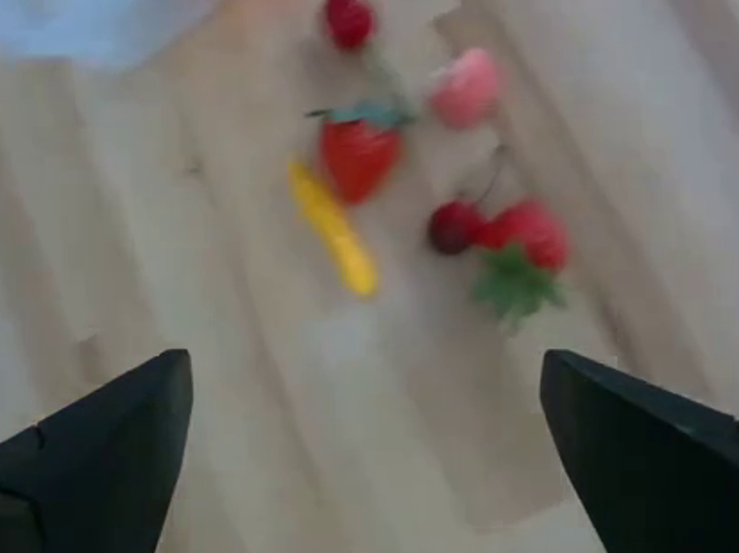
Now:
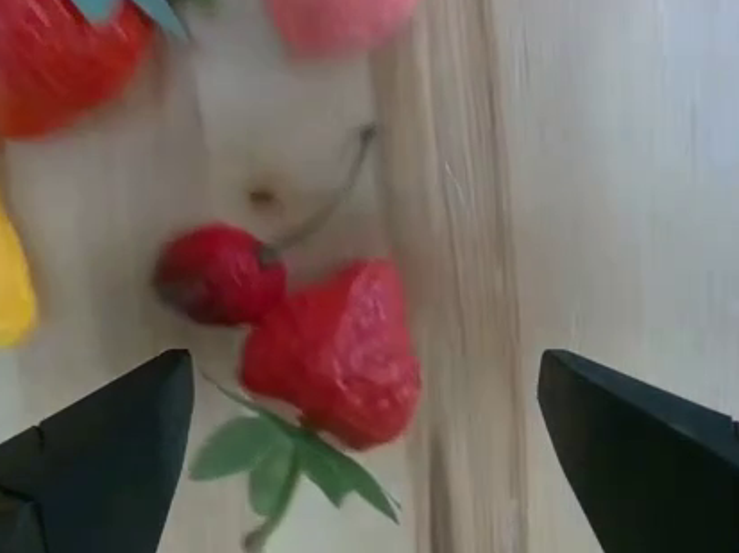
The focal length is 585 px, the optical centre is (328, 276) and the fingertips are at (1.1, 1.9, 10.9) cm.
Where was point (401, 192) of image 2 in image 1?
[525, 168]
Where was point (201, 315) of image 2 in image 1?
[454, 242]
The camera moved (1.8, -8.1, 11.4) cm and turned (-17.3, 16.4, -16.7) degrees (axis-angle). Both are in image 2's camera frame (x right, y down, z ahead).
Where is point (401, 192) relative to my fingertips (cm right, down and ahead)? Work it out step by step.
Match in image 1: (525, 168)
Lens distortion: small
With the camera's turn undone = (525, 168) rotated by (17.3, -16.4, 16.7) degrees = (410, 25)
Disparity in y = 25 - 192 = -167 px
Pixels from centre = 25 - 276 = -251 px
Depth = (focal length * move down - pixels from centre * move ahead) / disparity = (585 * (-8.1) - (-251) * 11.4) / (-167) = (-4738.5 - (-2861.4)) / (-167) = -1877.1 / (-167) = 11.2 cm
Right of the camera = (x - centre x) * depth / focal length = (401 - 328) * 11.2 / 585 = 1.4 cm
Down from the camera = (y - centre y) * depth / focal length = (192 - 276) * 11.2 / 585 = -1.6 cm
Offset = (right, down, depth) - fingertips = (1.4, -1.6, 11.2) - (1.1, 1.9, 10.9) = (0.3, -3.5, 0.3) cm
Between the fingers? no
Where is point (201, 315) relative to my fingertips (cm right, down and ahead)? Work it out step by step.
Match in image 1: (454, 242)
Lens distortion: small
With the camera's turn undone = (454, 242) rotated by (17.3, -16.4, 16.7) degrees = (319, 76)
Disparity in y = 76 - 315 = -239 px
Pixels from centre = 76 - 276 = -200 px
Depth = (focal length * move down - pixels from centre * move ahead) / disparity = (585 * (-8.1) - (-200) * 11.4) / (-239) = (-4738.5 - (-2280)) / (-239) = -2458.5 / (-239) = 10.3 cm
Right of the camera = (x - centre x) * depth / focal length = (201 - 328) * 10.3 / 585 = -2.2 cm
Down from the camera = (y - centre y) * depth / focal length = (315 - 276) * 10.3 / 585 = 0.7 cm
Offset = (right, down, depth) - fingertips = (-2.2, 0.7, 10.3) - (1.1, 1.9, 10.9) = (-3.3, -1.2, -0.6) cm
Between the fingers? maybe
